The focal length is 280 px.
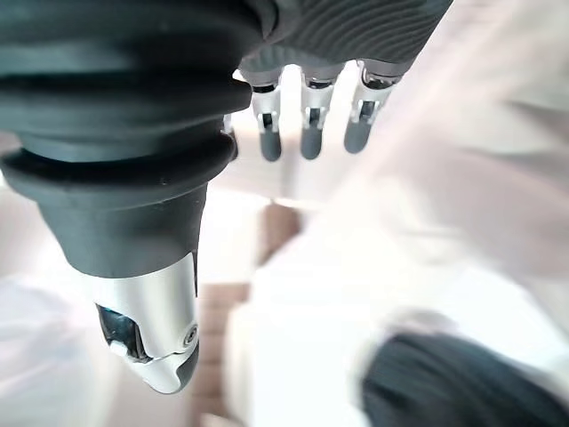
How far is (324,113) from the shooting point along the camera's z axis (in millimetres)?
166

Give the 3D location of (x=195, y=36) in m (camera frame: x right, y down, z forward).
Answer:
(-0.014, -0.034, 0.050)

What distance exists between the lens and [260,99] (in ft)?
0.475

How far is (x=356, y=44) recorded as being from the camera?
8.4 cm

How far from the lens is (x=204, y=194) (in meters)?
0.066

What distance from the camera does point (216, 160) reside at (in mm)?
63

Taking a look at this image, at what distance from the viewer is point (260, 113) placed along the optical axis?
0.517 ft

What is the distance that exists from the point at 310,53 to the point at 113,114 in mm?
64

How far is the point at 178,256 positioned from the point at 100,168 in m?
0.025

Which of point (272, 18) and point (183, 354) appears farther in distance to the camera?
point (183, 354)

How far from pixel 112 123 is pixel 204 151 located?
18 millimetres

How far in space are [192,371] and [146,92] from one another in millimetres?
85

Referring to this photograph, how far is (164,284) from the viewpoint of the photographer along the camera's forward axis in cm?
6.9

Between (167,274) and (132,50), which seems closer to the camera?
(132,50)

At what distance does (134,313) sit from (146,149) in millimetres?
40

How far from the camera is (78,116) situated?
0.048m

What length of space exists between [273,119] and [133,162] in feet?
0.408

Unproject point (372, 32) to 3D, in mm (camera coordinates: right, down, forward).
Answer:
(28, -54, 79)

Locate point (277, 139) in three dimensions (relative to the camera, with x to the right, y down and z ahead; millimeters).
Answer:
(4, -57, 182)

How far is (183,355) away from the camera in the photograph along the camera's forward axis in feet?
0.273
